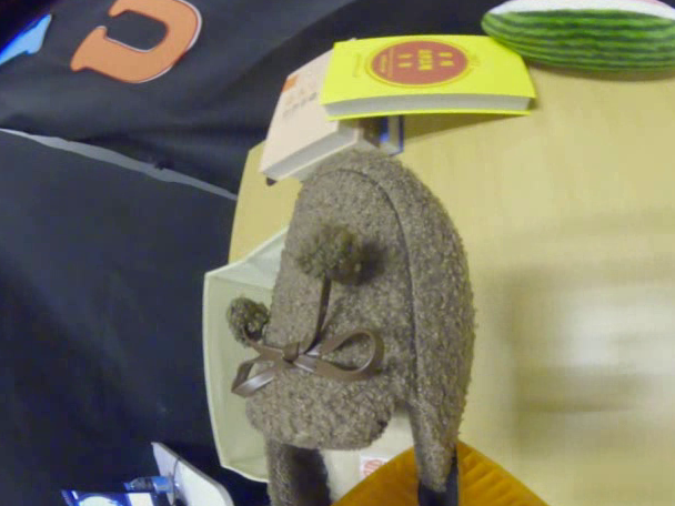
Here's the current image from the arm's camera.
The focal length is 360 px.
What depth does the camera see the pale storage box at x=227, y=346 at in millimetres? Just the number. 439
depth from camera for the yellow book at x=424, y=72
(Unit: millimetres) Just the number. 420
ok so the white book at x=295, y=131 and the surface at x=440, y=459, which one is further away from the camera in this shot white book at x=295, y=131
How much distance separates the camera from the surface at x=199, y=212 in millimetres? Just the number. 1106
Does the surface at x=493, y=345 sit beyond the 190 mm mark from the camera? Yes.
How far back from the lens is the surface at x=563, y=210 in millimetres? Just the number. 338
